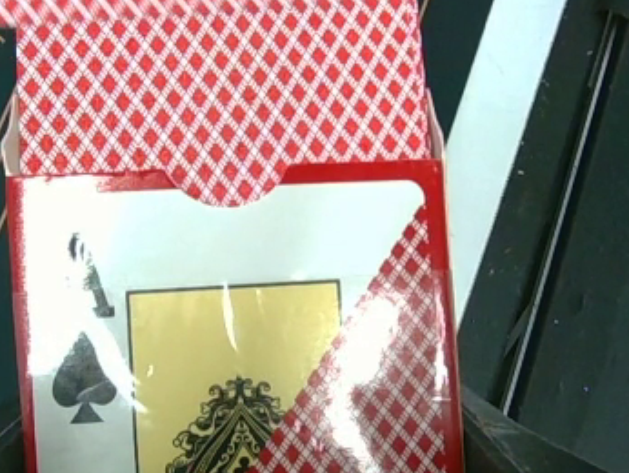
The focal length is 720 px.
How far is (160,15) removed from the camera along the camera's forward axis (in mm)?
109

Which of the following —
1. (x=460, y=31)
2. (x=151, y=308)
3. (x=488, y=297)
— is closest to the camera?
(x=151, y=308)

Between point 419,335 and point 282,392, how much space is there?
0.021 metres

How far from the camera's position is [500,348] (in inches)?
13.74

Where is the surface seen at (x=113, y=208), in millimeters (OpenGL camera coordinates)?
(-29, 4, -101)

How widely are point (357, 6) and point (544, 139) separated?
283 mm

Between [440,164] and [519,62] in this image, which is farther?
[519,62]

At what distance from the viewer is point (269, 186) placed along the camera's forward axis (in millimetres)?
104

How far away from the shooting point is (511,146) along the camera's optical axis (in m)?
0.370

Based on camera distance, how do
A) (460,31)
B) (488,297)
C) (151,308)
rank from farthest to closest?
(460,31) → (488,297) → (151,308)

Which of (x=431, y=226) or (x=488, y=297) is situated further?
(x=488, y=297)

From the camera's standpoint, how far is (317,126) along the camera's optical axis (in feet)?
0.352

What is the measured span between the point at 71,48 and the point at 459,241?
27.2cm

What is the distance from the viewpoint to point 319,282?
10.2 centimetres

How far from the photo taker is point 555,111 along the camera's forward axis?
37.7 centimetres

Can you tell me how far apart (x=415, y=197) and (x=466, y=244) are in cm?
25.6

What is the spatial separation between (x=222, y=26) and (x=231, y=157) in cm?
2.1

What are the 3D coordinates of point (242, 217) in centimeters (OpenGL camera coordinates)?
(-1.0, 0.3, -10.3)

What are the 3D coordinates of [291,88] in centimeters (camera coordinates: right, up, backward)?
(-0.3, 2.2, -10.8)

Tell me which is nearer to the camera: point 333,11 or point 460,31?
point 333,11

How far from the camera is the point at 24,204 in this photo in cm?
10.0

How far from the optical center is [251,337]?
0.100 metres

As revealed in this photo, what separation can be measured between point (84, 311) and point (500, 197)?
0.295 m
